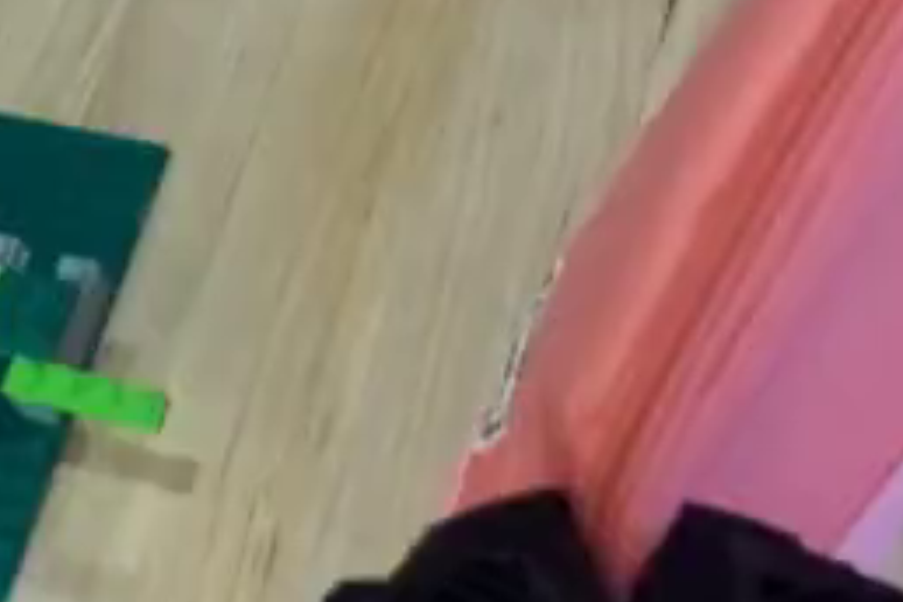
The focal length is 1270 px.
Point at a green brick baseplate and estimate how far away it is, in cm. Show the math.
Pixel: (50, 386)
Endpoints: (4, 376), (167, 413)
Apparent span = √((167 − 4)² + (413 − 376)²) = 167 px
Physical span ≈ 3.3 cm
Distance = focal length × physical span / apparent span = 1270 × 3.3 / 167 = 25.1 cm
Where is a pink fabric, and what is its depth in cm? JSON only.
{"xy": [782, 187], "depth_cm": 19.5}
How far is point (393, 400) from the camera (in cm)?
29.1
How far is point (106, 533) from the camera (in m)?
0.289
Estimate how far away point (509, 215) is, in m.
0.303
